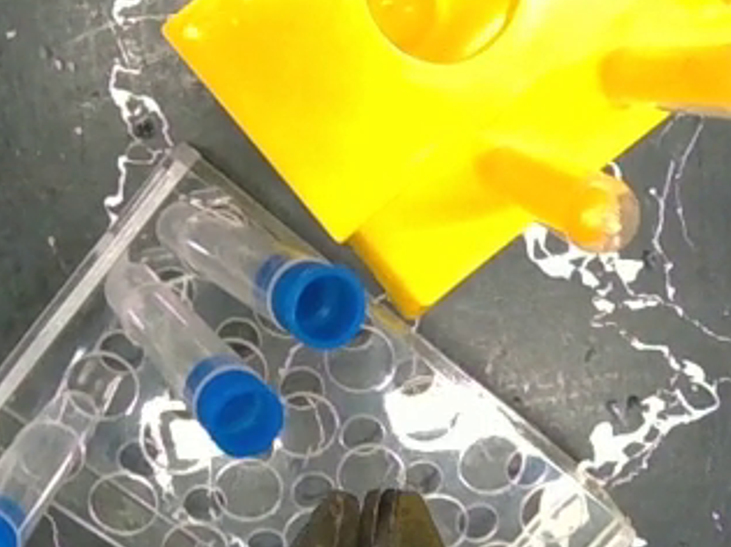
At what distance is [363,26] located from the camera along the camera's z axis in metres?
0.144

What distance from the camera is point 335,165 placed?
0.481 ft

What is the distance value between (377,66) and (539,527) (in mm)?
151

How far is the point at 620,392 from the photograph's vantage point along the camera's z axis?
0.252 metres

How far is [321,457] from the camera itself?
0.813ft

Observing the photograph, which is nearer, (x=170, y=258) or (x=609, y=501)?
(x=170, y=258)

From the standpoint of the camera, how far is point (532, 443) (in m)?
0.250

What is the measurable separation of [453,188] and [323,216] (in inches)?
3.10

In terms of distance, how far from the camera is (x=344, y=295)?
15.7 centimetres

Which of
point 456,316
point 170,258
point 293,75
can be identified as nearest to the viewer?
point 293,75

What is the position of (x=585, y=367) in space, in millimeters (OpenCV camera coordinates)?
(56, 24, 251)

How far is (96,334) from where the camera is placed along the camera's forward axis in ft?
0.763

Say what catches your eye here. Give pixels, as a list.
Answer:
- clear rack (458,478)

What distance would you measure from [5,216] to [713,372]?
0.175 meters

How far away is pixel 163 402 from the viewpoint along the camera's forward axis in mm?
242

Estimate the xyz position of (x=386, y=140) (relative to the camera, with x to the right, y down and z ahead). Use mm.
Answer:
(3, -19, 147)

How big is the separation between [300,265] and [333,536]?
0.051 m

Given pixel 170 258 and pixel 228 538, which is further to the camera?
pixel 228 538
